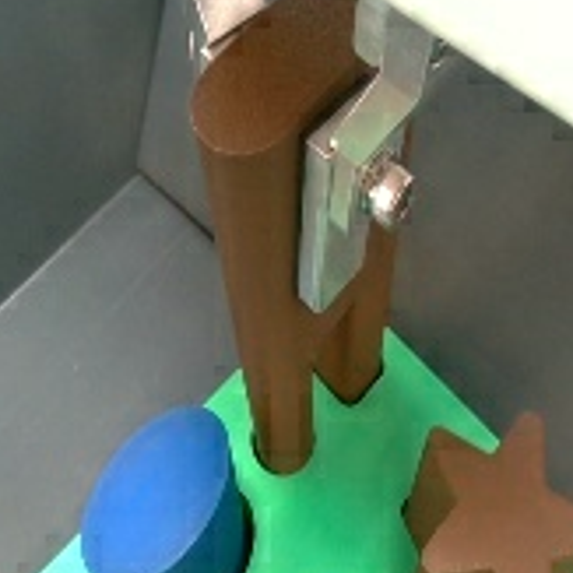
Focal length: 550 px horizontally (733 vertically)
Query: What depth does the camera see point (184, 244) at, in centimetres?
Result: 34.7 centimetres
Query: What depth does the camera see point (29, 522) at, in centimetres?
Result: 26.2 centimetres
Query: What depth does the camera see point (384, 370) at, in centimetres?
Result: 22.3 centimetres
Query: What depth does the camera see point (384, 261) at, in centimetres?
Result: 18.0 centimetres
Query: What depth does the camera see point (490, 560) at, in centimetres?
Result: 15.5 centimetres
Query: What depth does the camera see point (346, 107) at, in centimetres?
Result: 11.4 centimetres
